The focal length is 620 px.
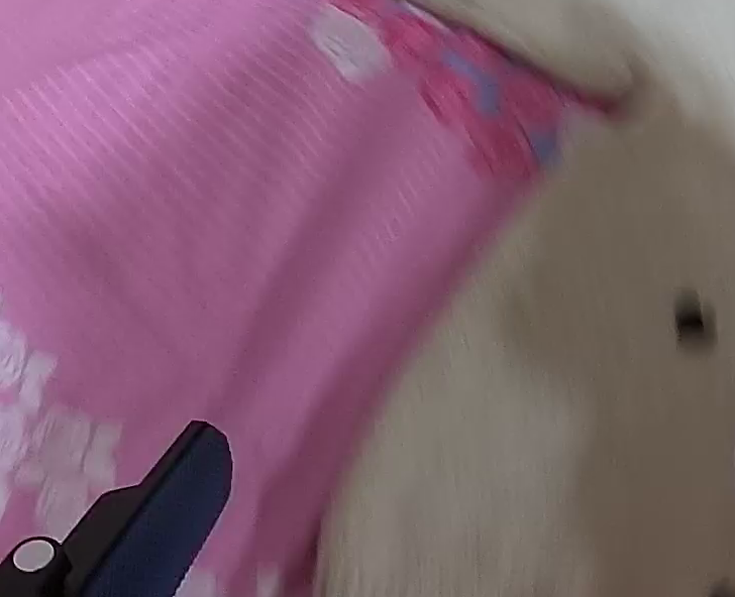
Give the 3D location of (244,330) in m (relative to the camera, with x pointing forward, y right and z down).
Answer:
(0.212, -0.042, 0.011)

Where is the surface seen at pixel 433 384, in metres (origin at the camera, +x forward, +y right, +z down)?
(0.210, 0.022, 0.029)

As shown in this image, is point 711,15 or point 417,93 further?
point 711,15

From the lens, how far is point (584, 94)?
264 mm

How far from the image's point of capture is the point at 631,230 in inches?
9.60

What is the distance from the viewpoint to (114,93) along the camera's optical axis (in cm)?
22.4

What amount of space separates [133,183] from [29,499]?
0.391ft

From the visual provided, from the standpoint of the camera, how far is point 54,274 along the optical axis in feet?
0.662

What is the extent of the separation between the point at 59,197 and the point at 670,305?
0.804 ft

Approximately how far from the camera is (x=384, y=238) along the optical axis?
227mm

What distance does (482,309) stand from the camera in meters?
0.221

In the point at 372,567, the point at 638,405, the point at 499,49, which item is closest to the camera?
the point at 372,567

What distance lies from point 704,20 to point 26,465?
403mm

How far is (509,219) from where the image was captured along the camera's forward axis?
236mm

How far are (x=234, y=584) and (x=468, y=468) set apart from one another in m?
0.086

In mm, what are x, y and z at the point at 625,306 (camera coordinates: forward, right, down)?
(232, 102, 4)

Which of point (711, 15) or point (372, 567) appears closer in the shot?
point (372, 567)

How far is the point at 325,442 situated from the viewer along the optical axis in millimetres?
204

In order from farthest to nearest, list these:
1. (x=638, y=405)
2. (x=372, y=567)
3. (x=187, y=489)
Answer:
(x=638, y=405) > (x=372, y=567) > (x=187, y=489)

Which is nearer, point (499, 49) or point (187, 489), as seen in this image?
point (187, 489)

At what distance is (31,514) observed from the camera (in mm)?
179

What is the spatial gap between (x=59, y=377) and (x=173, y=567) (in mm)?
129

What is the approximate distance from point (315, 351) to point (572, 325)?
3.77 inches
